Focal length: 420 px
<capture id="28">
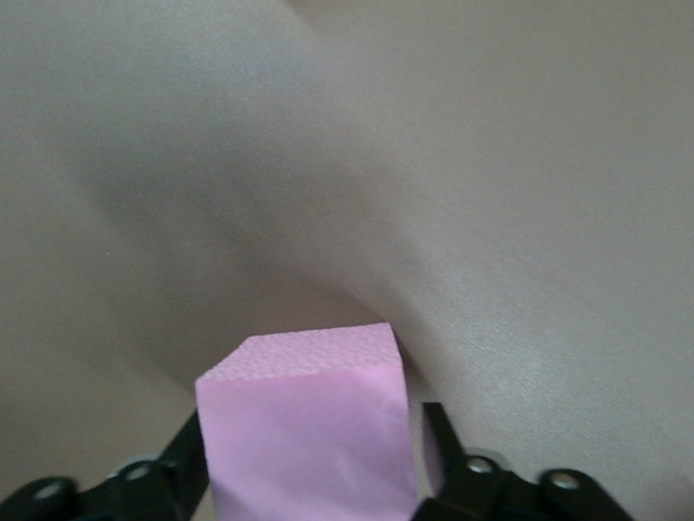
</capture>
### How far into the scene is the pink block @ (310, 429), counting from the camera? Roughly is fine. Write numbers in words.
twelve centimetres

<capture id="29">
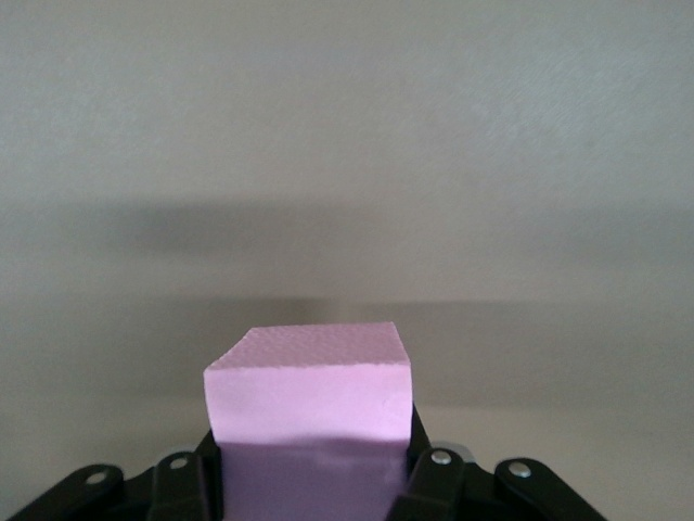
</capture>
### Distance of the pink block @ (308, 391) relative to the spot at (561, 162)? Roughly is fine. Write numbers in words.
nineteen centimetres

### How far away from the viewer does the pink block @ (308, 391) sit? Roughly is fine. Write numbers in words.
twelve centimetres

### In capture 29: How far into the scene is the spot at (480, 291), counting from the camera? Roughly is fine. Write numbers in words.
twenty-four centimetres

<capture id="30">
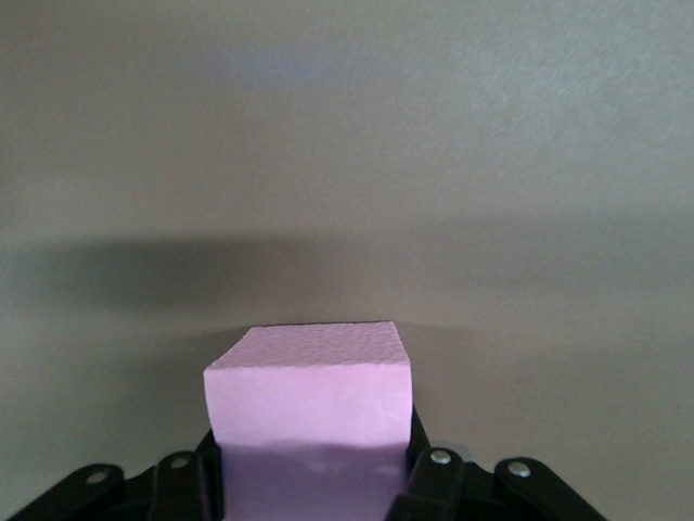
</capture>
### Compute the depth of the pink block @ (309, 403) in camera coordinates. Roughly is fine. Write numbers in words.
twelve centimetres

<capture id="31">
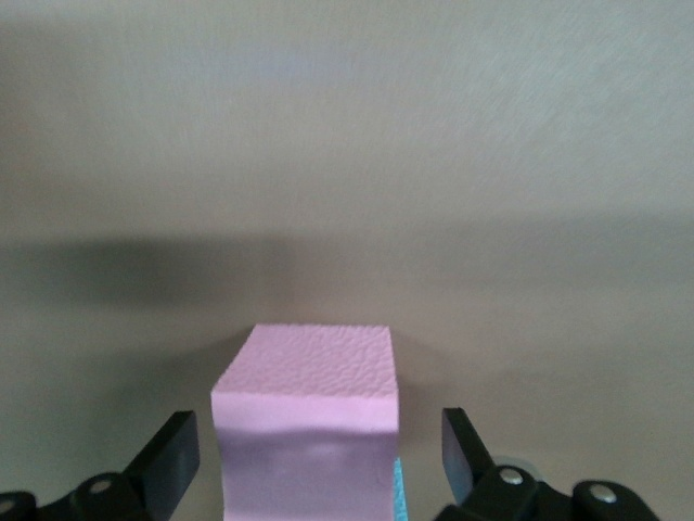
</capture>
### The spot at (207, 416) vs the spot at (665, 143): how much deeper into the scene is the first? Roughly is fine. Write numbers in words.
four centimetres

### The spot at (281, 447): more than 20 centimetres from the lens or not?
no

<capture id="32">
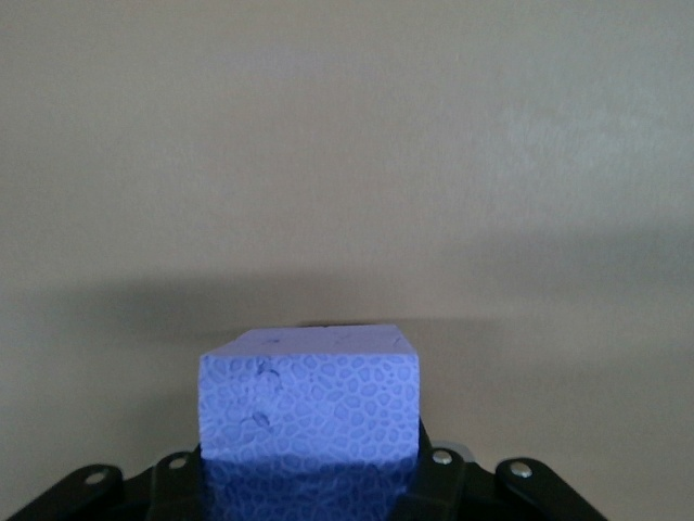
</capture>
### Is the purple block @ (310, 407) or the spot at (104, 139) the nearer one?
the purple block @ (310, 407)

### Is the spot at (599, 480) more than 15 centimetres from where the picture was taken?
yes

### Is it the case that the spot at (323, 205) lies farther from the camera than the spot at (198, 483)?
yes

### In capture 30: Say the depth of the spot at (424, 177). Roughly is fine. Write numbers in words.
seventeen centimetres

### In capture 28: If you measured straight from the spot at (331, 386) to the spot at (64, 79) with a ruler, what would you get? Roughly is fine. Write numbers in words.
seventeen centimetres

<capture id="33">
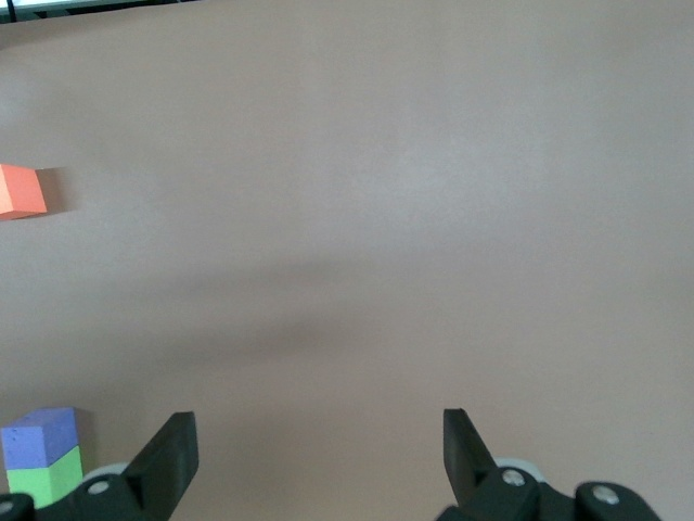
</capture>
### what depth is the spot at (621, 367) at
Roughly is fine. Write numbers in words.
fifty-nine centimetres

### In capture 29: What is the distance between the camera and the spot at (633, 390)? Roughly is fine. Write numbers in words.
twenty-five centimetres

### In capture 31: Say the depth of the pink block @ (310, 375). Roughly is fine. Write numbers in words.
fifteen centimetres

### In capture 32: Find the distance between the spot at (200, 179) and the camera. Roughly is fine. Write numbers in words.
twenty centimetres

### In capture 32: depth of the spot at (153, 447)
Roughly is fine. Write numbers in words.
twenty-one centimetres

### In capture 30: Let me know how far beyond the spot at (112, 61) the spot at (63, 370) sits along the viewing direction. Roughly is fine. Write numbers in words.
three centimetres

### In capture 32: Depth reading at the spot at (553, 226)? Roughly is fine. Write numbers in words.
nineteen centimetres

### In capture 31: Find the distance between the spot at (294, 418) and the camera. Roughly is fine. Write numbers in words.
thirteen centimetres

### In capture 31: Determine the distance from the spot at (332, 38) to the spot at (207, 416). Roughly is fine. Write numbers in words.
eighteen centimetres

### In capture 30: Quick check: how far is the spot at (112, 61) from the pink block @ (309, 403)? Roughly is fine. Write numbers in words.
fifteen centimetres

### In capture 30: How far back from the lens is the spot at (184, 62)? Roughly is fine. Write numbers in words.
sixteen centimetres

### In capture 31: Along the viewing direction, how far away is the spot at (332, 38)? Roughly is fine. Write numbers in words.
seventeen centimetres

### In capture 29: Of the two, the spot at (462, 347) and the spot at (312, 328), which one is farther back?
the spot at (462, 347)

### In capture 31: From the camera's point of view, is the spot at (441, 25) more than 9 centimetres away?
yes

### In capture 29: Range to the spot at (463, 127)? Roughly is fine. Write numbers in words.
twenty-two centimetres

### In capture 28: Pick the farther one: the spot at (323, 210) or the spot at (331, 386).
the spot at (323, 210)

